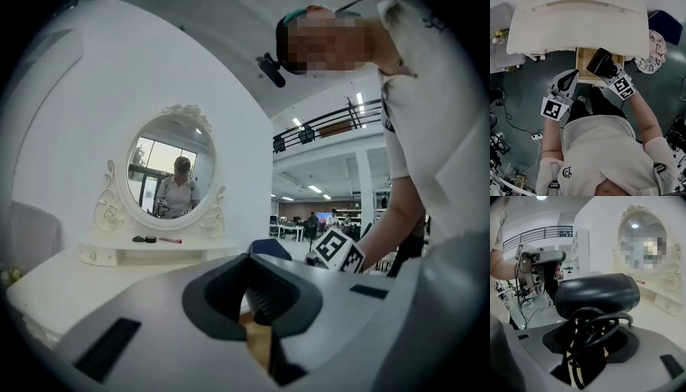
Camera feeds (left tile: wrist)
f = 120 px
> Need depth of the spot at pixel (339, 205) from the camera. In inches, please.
182.6 inches.
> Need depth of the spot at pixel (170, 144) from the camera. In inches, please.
20.0 inches.
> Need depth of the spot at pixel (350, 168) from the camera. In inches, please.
99.1 inches.
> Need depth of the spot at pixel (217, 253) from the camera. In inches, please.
19.5 inches.
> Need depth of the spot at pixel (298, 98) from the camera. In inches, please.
110.9 inches.
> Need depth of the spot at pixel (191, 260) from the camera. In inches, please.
18.6 inches.
